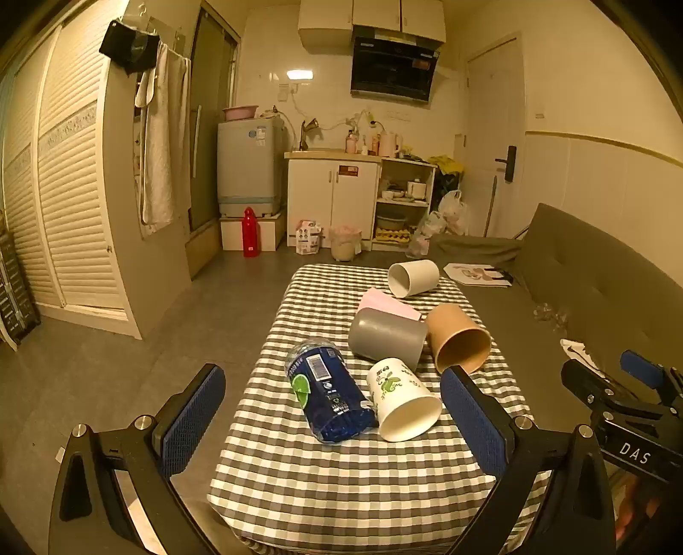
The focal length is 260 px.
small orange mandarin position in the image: can't see any small orange mandarin
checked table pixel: (342, 470)
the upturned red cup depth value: not in this picture
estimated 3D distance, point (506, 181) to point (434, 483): 185.5cm
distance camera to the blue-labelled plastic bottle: 23.5cm
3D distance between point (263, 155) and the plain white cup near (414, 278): 170.6cm
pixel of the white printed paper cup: (401, 399)
